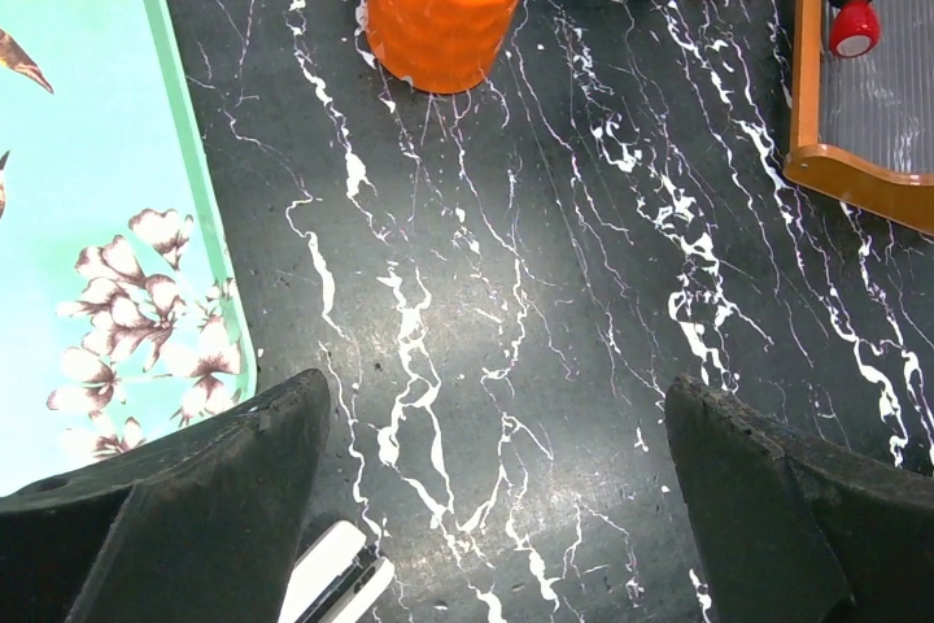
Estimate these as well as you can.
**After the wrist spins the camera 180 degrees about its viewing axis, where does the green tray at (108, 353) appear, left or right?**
right

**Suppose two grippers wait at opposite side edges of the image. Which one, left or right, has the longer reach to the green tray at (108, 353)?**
right

